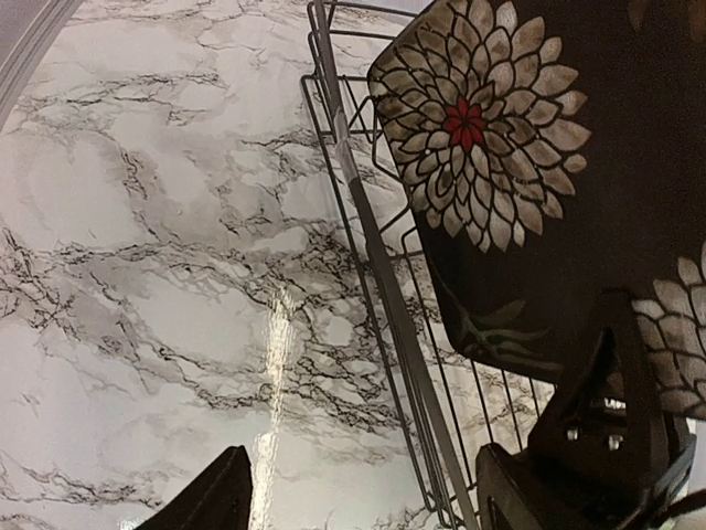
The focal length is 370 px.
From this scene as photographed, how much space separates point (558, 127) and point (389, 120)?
103mm

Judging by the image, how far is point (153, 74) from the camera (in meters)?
0.237

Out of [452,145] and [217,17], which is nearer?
[452,145]

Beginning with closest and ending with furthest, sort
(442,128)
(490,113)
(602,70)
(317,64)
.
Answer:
(602,70), (490,113), (442,128), (317,64)

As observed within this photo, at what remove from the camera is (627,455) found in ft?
0.340

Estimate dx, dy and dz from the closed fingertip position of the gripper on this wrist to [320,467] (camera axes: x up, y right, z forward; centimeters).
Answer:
(-8.2, -2.8, 14.1)

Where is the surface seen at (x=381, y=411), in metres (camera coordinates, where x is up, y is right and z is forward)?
(-0.101, 0.016, 0.260)

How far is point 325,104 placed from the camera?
293 mm

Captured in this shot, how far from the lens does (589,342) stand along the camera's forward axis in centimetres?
14.0

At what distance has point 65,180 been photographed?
19.9cm

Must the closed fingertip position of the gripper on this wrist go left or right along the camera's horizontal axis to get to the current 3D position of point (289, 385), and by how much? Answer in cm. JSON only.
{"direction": "left", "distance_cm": 4.8}

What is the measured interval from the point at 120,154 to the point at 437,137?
0.704ft

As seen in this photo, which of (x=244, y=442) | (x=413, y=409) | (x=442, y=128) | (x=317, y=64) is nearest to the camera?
(x=442, y=128)

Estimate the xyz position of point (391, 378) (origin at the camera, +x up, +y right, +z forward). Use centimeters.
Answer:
(-7.7, 2.3, 26.6)

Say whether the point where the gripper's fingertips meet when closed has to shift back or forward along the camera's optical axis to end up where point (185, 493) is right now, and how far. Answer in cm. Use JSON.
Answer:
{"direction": "back", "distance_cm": 2.7}

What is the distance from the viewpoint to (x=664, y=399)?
0.118 metres

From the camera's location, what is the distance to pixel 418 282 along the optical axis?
294mm

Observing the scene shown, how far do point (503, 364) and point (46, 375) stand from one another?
0.285 m

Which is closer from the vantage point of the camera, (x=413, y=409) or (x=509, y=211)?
(x=509, y=211)

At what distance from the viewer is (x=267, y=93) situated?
27.3 centimetres

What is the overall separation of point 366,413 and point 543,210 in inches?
7.15

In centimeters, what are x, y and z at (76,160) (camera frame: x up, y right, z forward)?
(8.0, -20.1, 20.4)

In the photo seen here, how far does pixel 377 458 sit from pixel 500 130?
23.0 centimetres

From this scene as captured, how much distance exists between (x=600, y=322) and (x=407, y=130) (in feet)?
0.479

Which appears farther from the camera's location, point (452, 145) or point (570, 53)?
point (452, 145)

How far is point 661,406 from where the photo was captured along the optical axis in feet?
0.356

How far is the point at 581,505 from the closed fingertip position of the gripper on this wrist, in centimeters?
9.2
